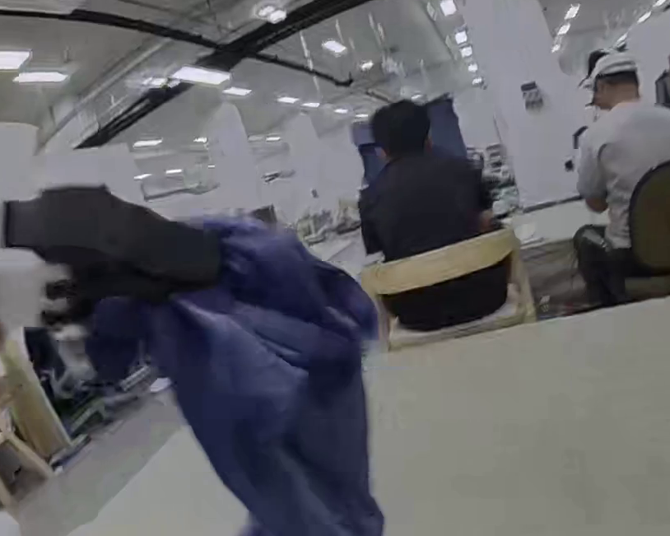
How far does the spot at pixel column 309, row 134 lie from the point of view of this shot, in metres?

7.83 meters

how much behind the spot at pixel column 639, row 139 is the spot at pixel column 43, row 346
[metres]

2.01 meters

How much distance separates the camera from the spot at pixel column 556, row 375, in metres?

0.83 meters

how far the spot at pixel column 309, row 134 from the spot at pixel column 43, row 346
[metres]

5.59 meters

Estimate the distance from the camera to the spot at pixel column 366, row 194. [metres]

1.56 meters

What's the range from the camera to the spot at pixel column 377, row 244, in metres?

1.52 meters

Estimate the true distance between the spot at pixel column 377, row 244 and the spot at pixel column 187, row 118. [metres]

7.43 meters

